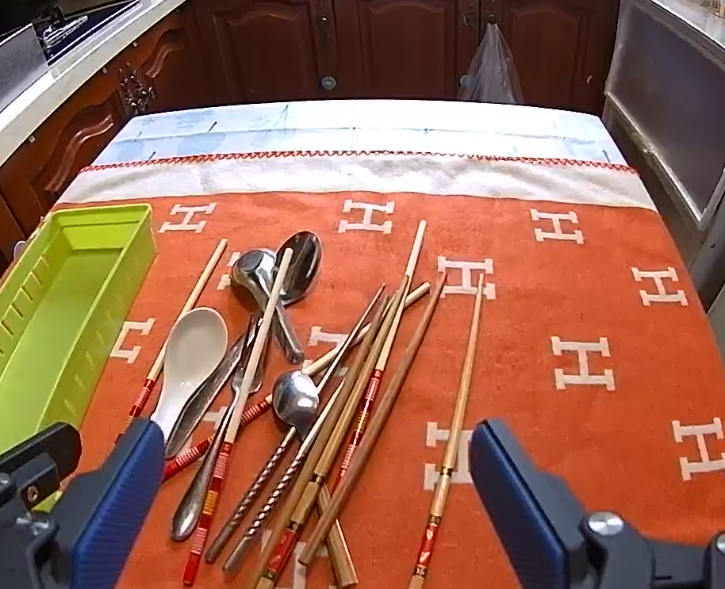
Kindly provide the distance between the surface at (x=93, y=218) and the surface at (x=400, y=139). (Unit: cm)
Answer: 33.9 centimetres
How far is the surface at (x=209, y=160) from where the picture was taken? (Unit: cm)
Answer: 51.7 centimetres
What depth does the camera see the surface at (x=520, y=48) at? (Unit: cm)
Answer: 108.9 centimetres
